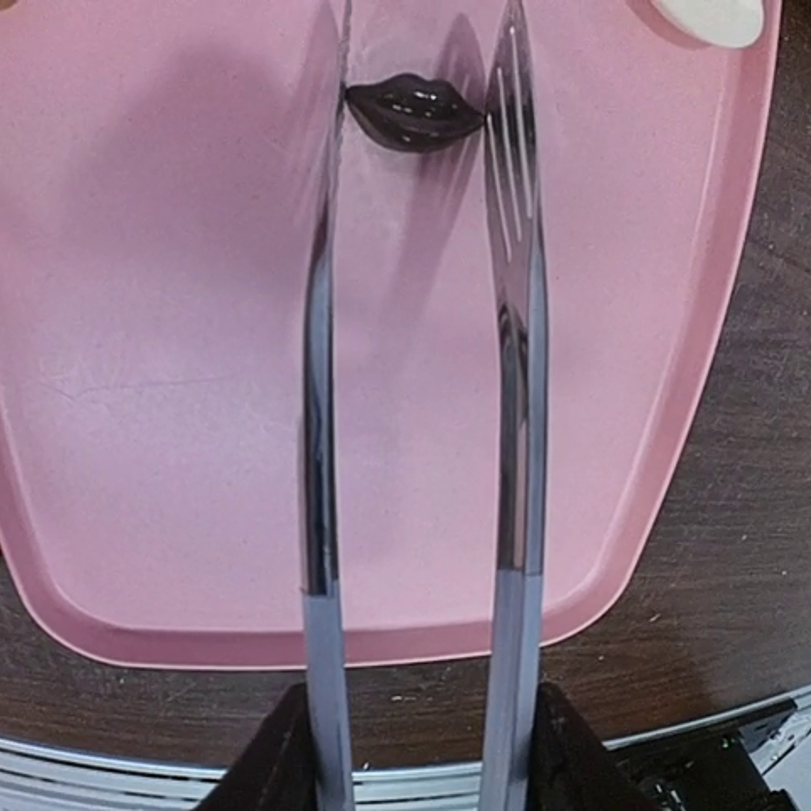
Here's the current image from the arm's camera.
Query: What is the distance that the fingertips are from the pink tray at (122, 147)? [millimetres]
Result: 137 mm
